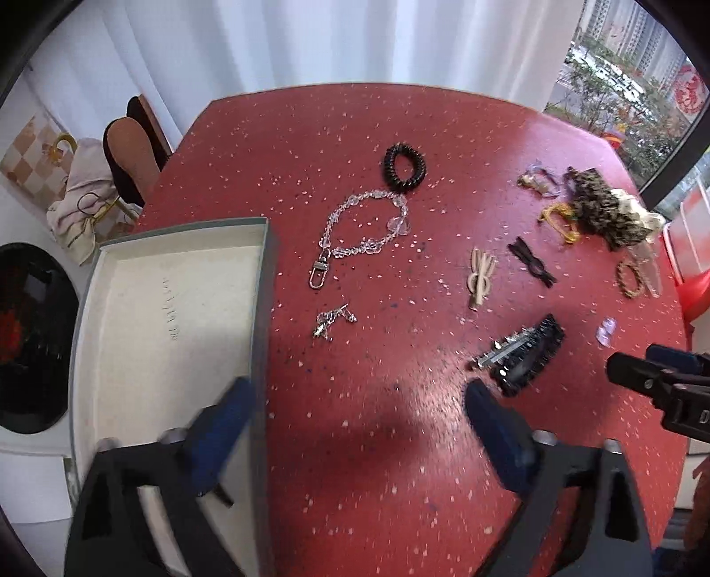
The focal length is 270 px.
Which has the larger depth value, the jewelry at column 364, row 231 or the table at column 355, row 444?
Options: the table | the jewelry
the jewelry

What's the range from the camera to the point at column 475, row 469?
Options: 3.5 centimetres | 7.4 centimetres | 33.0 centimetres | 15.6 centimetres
15.6 centimetres

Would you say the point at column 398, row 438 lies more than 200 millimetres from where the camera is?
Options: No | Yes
No

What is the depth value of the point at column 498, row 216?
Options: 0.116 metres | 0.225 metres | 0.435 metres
0.225 metres

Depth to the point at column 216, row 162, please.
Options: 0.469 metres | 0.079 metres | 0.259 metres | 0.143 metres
0.259 metres

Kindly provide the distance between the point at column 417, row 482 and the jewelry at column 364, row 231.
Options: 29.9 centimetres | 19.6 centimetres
19.6 centimetres

